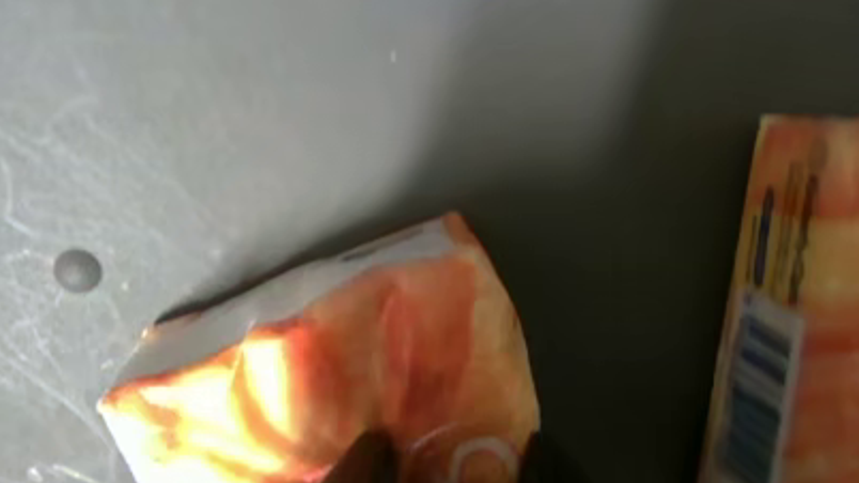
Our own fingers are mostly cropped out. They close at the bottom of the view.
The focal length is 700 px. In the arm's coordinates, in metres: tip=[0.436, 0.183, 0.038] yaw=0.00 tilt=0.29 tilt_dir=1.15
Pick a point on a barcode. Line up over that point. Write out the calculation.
Barcode: at (766, 338)
Where the gripper would land: (438, 471)
Offset right in the image ≈ 0.048 m
Offset up in the image ≈ 0.017 m
Image right, in the arm's axes = (cos(yaw), sin(yaw)) = (cos(0.00), sin(0.00)) = (1.000, 0.000)
Image up, in the arm's axes = (-sin(yaw), cos(yaw)) = (0.000, 1.000)
Move = offset right × image right + offset up × image up = 0.048 × (1.000, 0.000) + 0.017 × (0.000, 1.000) = (0.048, 0.017) m
Goal = tip + move = (0.436, 0.183) + (0.048, 0.017) = (0.484, 0.200) m
Distance to move = √(0.048² + 0.017²) = 0.051 m
Lined up before the move (within 0.02 m)? 0.051 ≥ 0.02, so no
